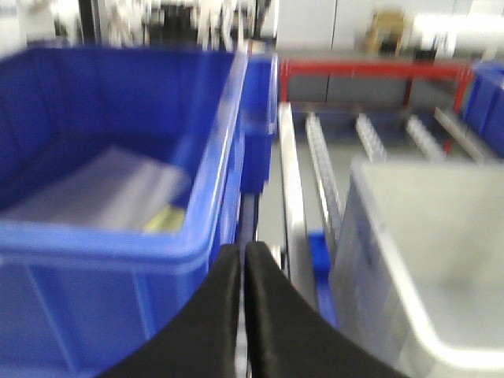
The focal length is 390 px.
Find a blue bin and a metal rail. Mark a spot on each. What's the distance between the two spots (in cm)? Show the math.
Blue bin: pixel (483, 114), depth ~ 100.9 cm
Metal rail: pixel (329, 202), depth ~ 85.8 cm
Gap across the image ~ 47.9 cm
Depth gap = 100.9 - 85.8 = 15.1 cm
Straight-line distance = sqrt(gap across the image**2 + depth gap**2) = sqrt(47.9**2 + 15.1**2) = 50.2 cm
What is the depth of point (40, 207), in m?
0.468
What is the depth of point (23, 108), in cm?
58.3
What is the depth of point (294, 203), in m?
0.776
